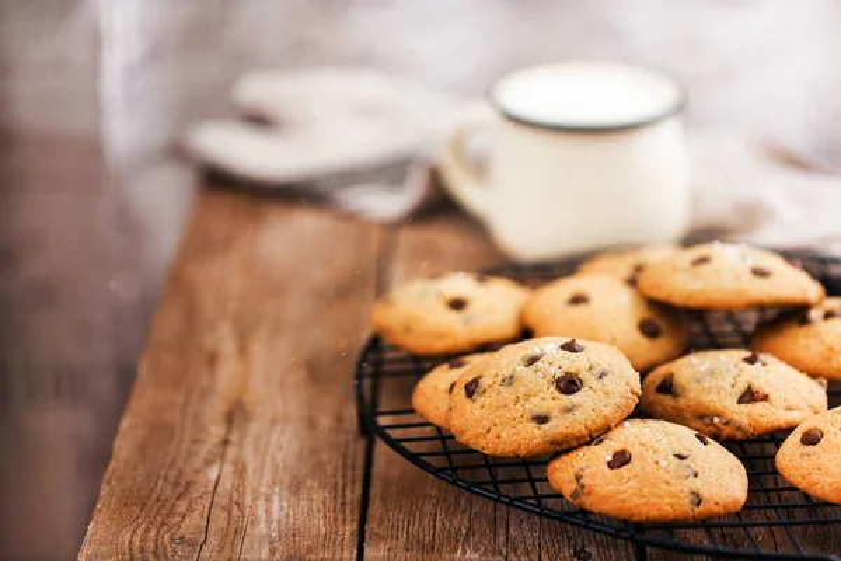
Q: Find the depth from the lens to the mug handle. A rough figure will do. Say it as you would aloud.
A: Thirty inches
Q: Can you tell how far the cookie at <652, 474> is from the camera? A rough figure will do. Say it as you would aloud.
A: Twenty inches
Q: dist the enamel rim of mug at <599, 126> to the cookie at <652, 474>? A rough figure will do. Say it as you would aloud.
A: Eight inches
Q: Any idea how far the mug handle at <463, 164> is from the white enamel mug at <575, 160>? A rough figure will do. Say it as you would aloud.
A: Four inches
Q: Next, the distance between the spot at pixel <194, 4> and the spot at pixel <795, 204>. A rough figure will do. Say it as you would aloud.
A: Fourteen inches
